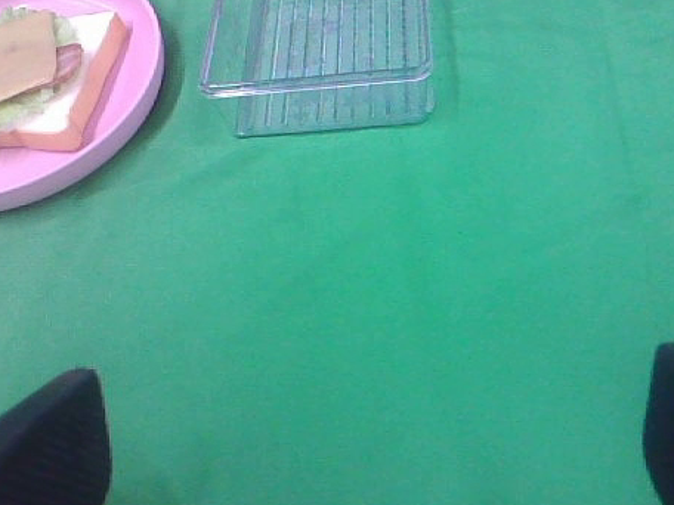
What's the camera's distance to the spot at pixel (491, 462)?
324 mm.

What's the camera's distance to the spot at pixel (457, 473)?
324 mm.

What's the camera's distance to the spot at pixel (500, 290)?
366 mm.

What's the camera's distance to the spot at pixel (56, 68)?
452 mm.

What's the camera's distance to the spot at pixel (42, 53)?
465 mm.

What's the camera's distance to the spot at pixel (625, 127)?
407 mm.

